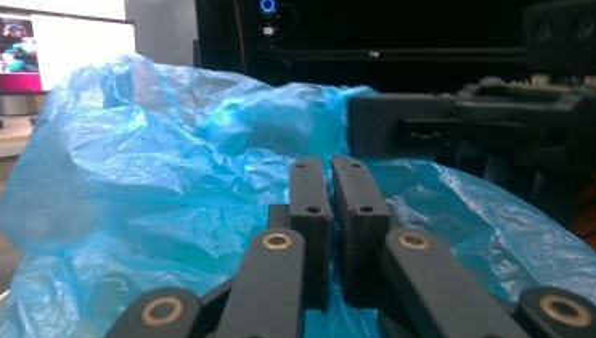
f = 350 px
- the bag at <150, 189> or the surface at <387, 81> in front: the bag at <150, 189>
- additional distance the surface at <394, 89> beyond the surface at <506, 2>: 0.267 meters
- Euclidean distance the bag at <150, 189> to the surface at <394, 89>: 1.189 meters
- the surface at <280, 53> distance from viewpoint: 1.514 meters
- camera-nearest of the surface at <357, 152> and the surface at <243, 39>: the surface at <357, 152>
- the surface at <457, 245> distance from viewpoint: 0.113 meters
